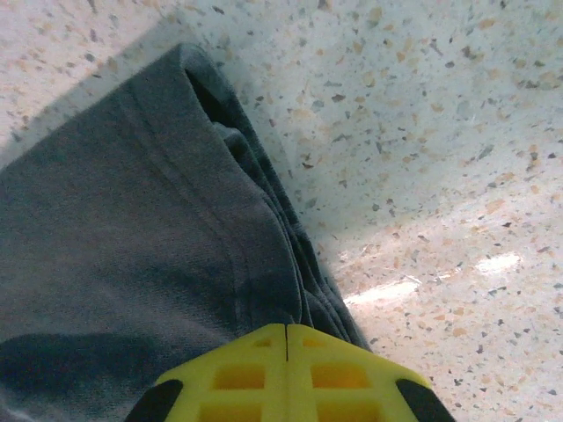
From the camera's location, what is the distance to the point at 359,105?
0.099m

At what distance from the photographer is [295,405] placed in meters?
0.056

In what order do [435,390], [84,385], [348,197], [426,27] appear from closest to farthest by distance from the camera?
[426,27], [348,197], [435,390], [84,385]

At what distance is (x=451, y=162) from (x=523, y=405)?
0.097m

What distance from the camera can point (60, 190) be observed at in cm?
12.7

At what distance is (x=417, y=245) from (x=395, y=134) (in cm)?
3.7

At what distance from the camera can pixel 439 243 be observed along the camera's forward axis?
0.357 ft

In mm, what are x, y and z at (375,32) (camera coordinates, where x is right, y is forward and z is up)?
(25, 92, 49)

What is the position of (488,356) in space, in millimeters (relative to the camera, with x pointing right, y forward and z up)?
(73, 120, -50)

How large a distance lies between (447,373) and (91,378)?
156mm

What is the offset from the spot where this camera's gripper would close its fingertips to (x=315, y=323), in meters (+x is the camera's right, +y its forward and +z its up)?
(0.010, 0.026, -0.003)

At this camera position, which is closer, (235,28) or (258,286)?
(235,28)

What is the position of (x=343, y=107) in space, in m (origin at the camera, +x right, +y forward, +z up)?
(0.018, 0.100, 0.031)

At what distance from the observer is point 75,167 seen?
0.400ft

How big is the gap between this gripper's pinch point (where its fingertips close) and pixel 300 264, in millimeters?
31

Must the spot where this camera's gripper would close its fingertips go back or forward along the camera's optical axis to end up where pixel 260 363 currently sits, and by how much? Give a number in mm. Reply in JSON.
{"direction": "back", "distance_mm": 23}

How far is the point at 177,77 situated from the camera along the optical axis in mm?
99

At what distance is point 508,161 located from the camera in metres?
0.096

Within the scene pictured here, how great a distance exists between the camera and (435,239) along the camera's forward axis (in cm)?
10.9

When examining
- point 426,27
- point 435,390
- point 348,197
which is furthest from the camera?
point 435,390

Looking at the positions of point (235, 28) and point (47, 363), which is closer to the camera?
point (235, 28)

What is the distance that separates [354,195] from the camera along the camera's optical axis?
10.9 centimetres

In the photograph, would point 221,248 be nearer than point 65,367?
Yes

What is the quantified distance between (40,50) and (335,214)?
113 mm

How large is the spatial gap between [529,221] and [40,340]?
0.679 ft

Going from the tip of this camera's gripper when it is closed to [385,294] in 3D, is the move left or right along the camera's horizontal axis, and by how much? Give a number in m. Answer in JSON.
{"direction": "right", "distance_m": 0.035}

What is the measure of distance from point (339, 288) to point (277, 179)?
0.148ft
